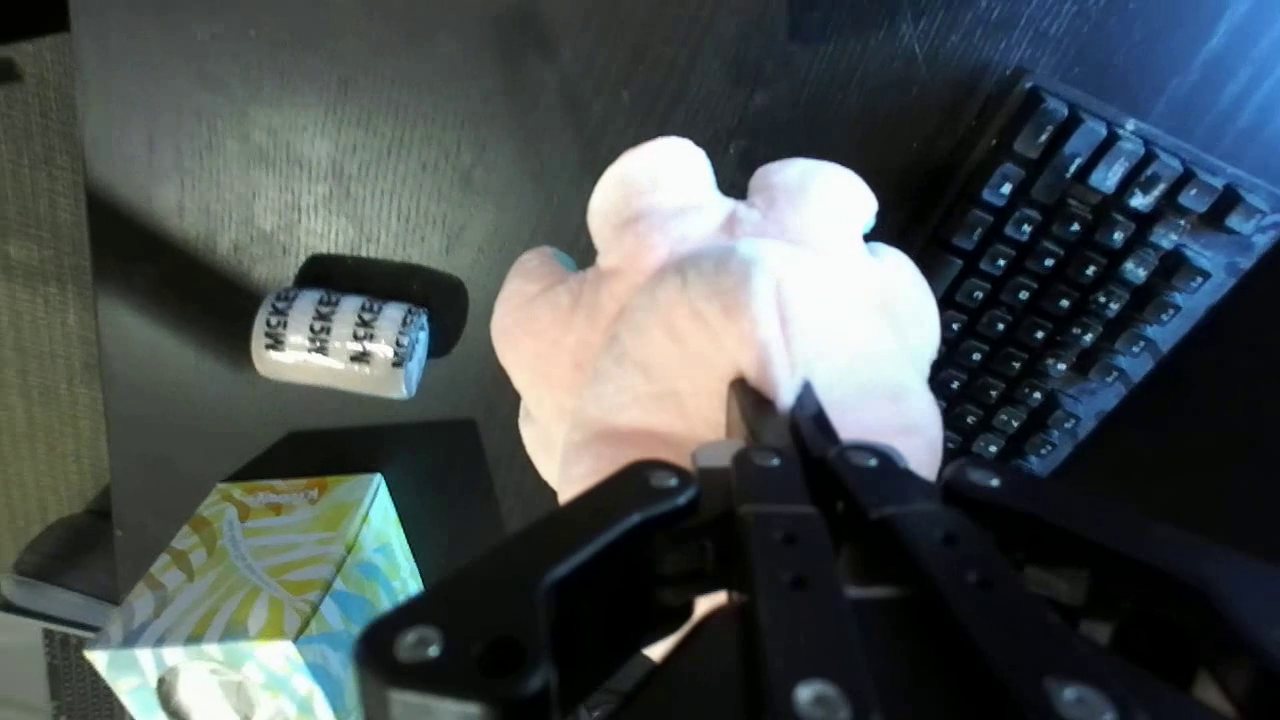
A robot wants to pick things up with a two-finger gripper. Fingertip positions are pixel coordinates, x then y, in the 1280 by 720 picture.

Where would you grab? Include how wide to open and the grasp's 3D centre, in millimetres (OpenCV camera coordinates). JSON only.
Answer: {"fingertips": [[264, 286], [433, 339]], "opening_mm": 90, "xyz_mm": [-158, -26, 394]}

